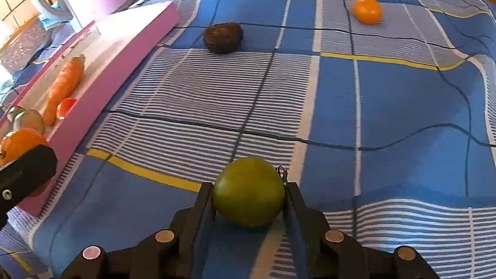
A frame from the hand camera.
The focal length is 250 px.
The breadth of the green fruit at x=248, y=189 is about 32 millimeters.
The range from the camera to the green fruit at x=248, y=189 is 103 millimeters.
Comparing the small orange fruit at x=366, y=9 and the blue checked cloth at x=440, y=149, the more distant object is the small orange fruit.
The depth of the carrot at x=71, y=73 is 240 millimeters.
